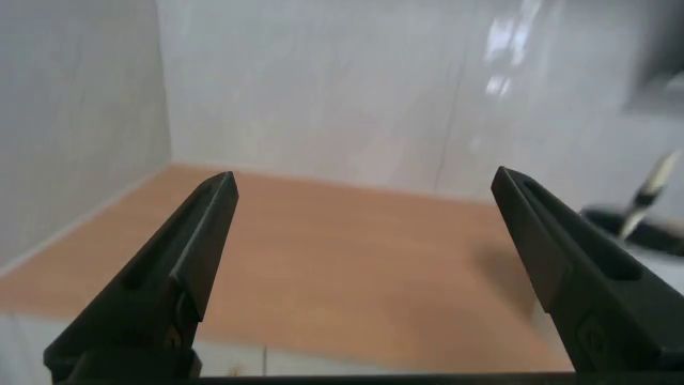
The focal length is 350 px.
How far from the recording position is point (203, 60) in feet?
2.88

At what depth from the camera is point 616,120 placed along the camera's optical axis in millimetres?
868

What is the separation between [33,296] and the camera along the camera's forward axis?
1.612ft

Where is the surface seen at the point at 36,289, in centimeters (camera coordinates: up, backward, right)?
(-13.4, -50.3, -44.0)

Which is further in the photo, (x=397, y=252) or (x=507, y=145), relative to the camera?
(x=507, y=145)

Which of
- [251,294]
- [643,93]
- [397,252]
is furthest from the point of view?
[643,93]

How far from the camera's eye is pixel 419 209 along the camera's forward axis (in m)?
0.88

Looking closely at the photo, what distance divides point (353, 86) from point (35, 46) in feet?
2.03

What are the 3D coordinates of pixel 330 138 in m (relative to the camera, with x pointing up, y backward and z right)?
(0.161, -0.946, -0.022)

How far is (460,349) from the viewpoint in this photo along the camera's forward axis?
492 mm

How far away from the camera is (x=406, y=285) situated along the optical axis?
23.77 inches

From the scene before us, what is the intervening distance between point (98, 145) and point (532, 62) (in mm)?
999

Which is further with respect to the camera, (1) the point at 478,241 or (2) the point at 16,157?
(1) the point at 478,241

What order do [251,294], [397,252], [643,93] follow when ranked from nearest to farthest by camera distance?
[251,294] → [397,252] → [643,93]

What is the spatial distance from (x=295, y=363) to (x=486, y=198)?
2.381ft

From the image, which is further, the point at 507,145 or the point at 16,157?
the point at 507,145

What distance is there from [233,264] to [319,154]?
459 millimetres

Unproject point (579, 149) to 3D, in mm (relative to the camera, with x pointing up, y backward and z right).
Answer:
(128, -908, 639)

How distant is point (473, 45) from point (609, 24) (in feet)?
0.99

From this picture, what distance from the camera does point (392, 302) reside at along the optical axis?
0.56 meters

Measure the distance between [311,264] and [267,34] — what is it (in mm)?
572

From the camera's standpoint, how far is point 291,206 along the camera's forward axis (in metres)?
0.81

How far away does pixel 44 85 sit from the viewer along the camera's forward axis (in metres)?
0.59
